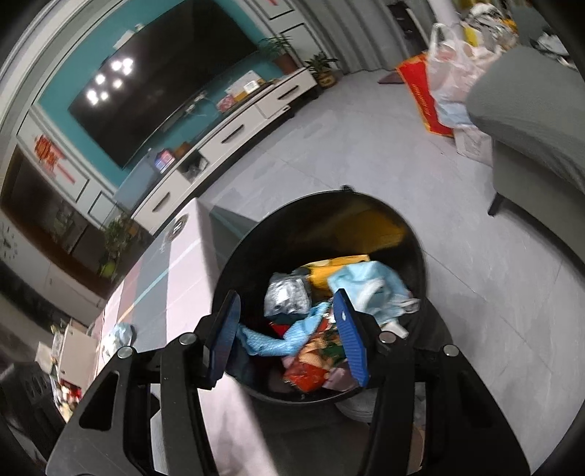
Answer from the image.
(1) Measure the straight-line distance from the black round trash bin @ [416, 242] to the light blue mask @ [372, 289]. Answer in centimeters. Roughly is fine. Use a full sentence.
Solution: The black round trash bin @ [416, 242] and the light blue mask @ [372, 289] sit about 5 cm from each other.
(2) What's the distance to the point at [132, 375] from the camera position? Answer in centimeters. Roughly is fine. Use a full sentence.
Solution: The point at [132, 375] lies at roughly 5 cm from the camera.
(3) Check whether the point at [270, 103] lies at a greater depth than the light blue mask @ [372, 289].
Solution: Yes
(4) Could you estimate how far the black round trash bin @ [416, 242] is from the camera? Answer in centimeters. Roughly is fine. Use a full sentence.
Solution: The camera sees the black round trash bin @ [416, 242] at a depth of 16 cm.
(5) Work out how much farther the point at [358, 158] lies from the camera than the point at [339, 382] does. Answer in centimeters. Roughly is fine. Use a full sentence.
Solution: The point at [358, 158] is farther from the camera than the point at [339, 382] by 81 cm.
(6) Do you think the point at [483, 256] or the point at [153, 95] is closer to the camera? Use a full sentence.
Solution: Of the point at [483, 256] and the point at [153, 95], the shallower in depth is the point at [483, 256].
(7) What's the range from the camera to the point at [317, 320]? Answer in centimeters. Roughly is fine. Use a full sentence.
Solution: Judging by eye, the point at [317, 320] is 23 cm from the camera.
(8) How far is the point at [358, 158] located from the point at [483, 256]? Answer in centimeters. Roughly is fine. Use a full sentence.
Solution: From the point at [358, 158] to the point at [483, 256] it is 71 cm.
